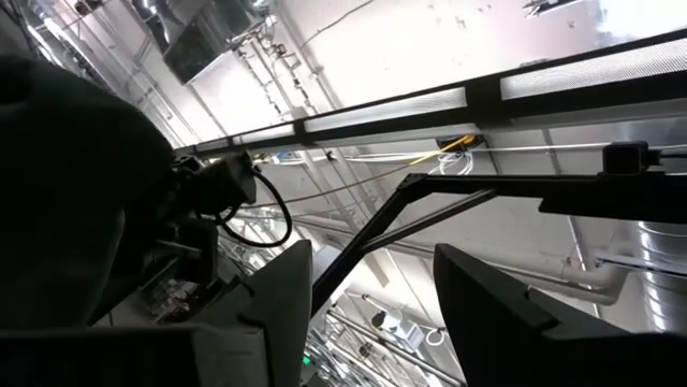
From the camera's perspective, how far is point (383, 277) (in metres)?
3.799

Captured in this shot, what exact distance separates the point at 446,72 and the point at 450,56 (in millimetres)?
98

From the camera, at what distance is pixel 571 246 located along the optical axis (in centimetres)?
216.6

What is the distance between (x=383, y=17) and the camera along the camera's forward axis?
1.933 m

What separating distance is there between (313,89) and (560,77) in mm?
1985

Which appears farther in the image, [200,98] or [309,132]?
[200,98]

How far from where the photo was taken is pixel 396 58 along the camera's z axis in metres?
2.050

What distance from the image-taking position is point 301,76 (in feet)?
8.501

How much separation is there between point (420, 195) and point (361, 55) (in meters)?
1.649

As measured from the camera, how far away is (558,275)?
2.212 m

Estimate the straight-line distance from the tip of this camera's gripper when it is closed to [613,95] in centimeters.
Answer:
90.6

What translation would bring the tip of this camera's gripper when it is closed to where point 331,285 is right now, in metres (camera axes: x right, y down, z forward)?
(-0.040, 0.150, 0.557)

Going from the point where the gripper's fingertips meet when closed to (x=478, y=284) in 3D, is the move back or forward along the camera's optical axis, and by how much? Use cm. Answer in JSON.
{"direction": "back", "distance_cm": 3.1}

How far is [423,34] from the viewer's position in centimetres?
186.0

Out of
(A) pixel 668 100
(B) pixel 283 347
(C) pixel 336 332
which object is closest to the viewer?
(B) pixel 283 347

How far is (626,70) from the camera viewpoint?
73.5cm

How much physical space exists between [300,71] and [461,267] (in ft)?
8.793

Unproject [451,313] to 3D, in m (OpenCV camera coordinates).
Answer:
(0.028, 0.031, 0.091)

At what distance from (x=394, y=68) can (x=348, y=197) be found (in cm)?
148.1

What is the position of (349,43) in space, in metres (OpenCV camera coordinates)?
(0.018, -0.964, 2.182)

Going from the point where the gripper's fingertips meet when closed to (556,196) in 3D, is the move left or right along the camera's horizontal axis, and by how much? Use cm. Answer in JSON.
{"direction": "right", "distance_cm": 32.2}

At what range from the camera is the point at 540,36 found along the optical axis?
5.017 feet

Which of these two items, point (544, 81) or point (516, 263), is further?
point (516, 263)

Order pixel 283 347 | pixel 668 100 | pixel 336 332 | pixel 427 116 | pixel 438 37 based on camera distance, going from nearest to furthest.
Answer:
1. pixel 283 347
2. pixel 668 100
3. pixel 427 116
4. pixel 438 37
5. pixel 336 332

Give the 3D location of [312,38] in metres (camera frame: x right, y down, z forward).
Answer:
(-0.227, -1.068, 2.333)

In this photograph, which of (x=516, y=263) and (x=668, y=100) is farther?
(x=516, y=263)

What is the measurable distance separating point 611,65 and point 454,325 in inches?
36.56
